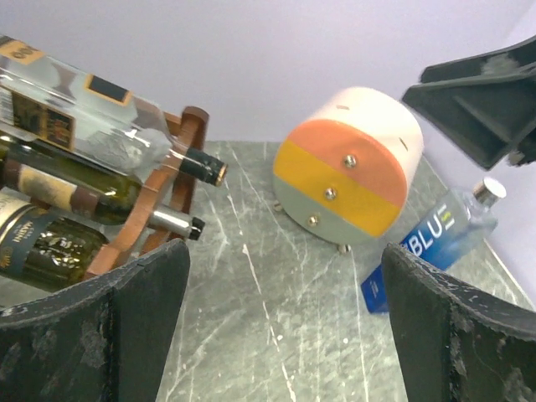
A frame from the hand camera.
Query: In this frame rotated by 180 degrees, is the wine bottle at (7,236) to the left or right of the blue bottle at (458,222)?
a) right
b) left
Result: a) right
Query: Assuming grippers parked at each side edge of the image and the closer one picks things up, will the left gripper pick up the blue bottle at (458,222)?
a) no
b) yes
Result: a) no
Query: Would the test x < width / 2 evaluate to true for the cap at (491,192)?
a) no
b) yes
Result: a) no
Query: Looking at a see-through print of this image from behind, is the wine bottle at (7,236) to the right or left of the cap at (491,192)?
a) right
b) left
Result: a) right
